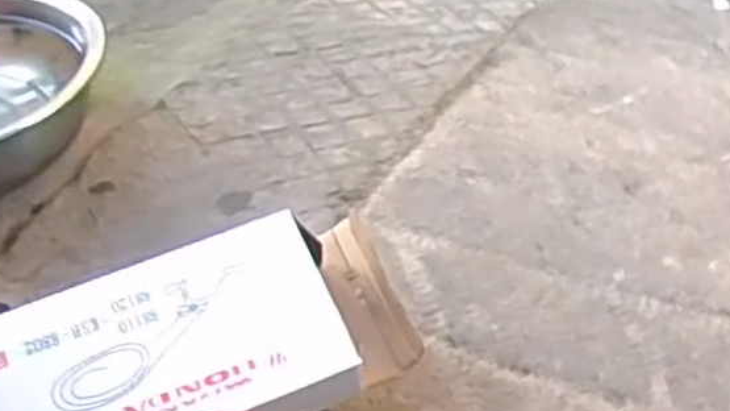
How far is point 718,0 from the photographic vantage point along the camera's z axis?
1453 millimetres

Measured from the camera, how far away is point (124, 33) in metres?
1.281

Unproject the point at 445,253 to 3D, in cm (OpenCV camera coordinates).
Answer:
(7.4, 4.5, 87.3)

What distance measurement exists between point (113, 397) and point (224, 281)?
0.114m

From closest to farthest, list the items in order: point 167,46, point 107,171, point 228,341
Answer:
point 228,341 < point 107,171 < point 167,46

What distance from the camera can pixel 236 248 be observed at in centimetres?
72.6

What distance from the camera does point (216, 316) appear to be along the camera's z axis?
69.7cm

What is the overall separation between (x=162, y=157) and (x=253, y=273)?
0.333 metres

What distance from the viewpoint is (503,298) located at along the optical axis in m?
0.826

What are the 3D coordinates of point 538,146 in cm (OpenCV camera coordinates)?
(18.7, -6.2, 102.2)

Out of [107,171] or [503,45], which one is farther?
[503,45]

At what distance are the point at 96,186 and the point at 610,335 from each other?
1.705ft

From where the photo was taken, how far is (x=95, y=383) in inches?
26.15

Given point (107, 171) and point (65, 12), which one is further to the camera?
point (65, 12)

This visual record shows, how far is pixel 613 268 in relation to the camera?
84.7 centimetres

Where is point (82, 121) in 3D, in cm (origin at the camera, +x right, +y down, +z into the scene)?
(-29.5, -8.5, 105.2)

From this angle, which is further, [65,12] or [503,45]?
[503,45]

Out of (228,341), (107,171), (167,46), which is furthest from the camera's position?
(167,46)

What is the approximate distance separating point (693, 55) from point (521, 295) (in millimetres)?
581

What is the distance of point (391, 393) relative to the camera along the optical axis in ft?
2.460

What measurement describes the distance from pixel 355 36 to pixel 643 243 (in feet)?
1.747

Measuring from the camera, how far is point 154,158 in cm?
100.4

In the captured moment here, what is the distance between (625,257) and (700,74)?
43.9cm
